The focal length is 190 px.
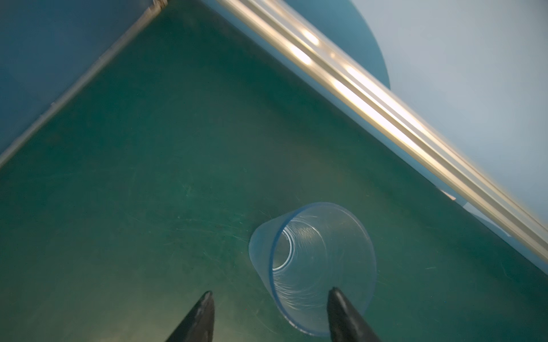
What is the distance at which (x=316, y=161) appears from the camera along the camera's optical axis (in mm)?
304

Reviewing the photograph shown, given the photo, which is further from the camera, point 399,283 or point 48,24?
point 399,283

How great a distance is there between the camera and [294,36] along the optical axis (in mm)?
218

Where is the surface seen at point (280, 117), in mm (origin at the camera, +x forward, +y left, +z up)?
(300, -16, 103)

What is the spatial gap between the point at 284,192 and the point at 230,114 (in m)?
0.13

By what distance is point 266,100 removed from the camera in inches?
11.74

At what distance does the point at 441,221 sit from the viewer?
35.3cm

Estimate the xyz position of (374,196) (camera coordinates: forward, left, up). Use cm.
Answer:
(32.2, -17.5, -1.4)

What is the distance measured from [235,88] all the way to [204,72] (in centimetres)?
4.8

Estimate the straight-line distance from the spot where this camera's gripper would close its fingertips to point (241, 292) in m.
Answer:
0.17

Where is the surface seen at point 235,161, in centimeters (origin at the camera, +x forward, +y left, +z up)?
(26.9, 4.9, 3.4)

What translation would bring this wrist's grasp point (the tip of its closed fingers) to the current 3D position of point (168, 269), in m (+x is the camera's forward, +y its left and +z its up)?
(0.133, 0.120, -0.039)

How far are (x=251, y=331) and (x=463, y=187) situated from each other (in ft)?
1.18

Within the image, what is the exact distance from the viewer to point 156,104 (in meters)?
0.25

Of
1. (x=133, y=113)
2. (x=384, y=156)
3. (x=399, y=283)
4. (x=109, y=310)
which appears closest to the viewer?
(x=109, y=310)

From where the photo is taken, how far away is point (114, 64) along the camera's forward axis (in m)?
0.25

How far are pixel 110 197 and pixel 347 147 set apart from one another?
0.34m

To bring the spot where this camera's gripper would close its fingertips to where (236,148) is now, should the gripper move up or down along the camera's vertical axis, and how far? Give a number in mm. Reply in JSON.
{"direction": "up", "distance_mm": 103}

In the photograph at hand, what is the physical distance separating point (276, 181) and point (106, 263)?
0.22 meters

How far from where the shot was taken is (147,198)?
0.766ft

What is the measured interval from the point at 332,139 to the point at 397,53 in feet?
0.42

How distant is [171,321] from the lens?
219mm

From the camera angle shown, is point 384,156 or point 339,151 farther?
point 384,156

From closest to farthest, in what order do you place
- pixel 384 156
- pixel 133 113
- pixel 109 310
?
pixel 109 310
pixel 133 113
pixel 384 156

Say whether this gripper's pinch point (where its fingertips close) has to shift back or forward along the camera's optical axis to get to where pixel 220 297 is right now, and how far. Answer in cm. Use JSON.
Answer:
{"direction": "forward", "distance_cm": 14.2}

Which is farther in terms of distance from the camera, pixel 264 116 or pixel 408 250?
pixel 408 250

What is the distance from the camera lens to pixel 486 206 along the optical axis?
296 millimetres
